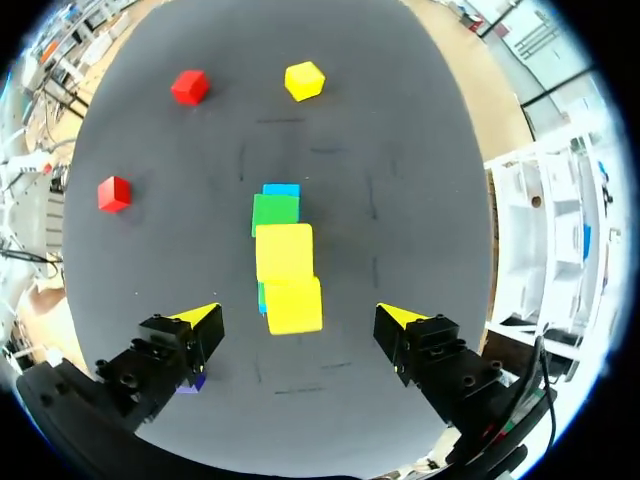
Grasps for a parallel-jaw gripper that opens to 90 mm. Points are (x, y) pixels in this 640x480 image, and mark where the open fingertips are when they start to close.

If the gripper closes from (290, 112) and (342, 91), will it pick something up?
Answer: No

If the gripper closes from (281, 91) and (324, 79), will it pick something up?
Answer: Yes

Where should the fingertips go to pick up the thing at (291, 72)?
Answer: [[277, 97], [327, 76]]

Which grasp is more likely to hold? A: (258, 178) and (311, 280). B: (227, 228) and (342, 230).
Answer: B

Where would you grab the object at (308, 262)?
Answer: [[247, 277], [328, 267]]

